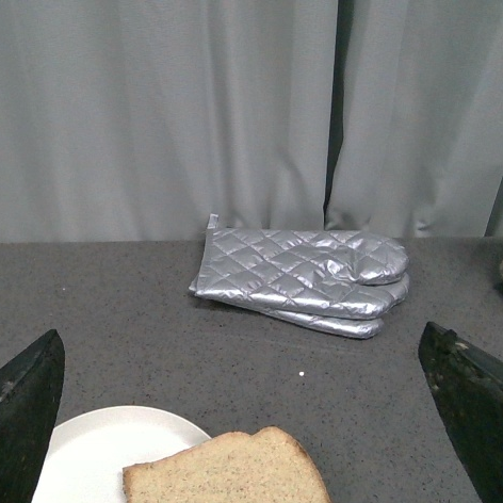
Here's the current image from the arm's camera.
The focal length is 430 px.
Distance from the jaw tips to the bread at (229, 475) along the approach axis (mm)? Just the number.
103
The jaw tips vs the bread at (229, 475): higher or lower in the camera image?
higher
